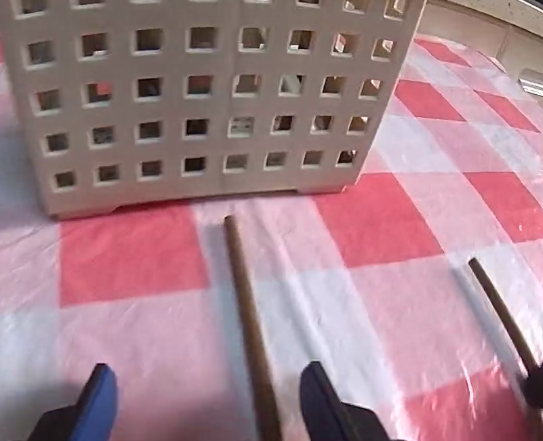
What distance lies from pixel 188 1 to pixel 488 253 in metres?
0.18

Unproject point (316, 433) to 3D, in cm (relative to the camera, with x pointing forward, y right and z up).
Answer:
(9.7, 1.3, -5.3)

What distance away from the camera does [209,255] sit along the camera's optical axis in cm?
16.2

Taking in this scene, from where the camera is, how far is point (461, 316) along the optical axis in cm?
16.6

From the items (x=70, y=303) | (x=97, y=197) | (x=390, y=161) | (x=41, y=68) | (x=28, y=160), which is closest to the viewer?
(x=41, y=68)

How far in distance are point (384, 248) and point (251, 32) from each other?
10.7cm

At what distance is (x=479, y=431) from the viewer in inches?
5.11

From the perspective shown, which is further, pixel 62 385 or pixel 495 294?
pixel 495 294

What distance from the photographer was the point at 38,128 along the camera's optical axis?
0.411 ft

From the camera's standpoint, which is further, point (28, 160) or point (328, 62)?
point (28, 160)

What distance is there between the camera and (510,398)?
0.14 meters

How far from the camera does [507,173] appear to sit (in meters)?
0.26

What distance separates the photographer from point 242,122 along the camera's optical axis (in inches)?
6.16

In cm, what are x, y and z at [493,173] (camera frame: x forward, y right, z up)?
(25.4, 15.0, 3.5)

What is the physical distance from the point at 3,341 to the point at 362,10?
17.0 cm

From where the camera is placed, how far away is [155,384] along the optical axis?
0.401 feet

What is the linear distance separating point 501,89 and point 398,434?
39.7 centimetres

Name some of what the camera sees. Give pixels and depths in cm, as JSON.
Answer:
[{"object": "white basket", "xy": [184, 49], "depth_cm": 12.4}]
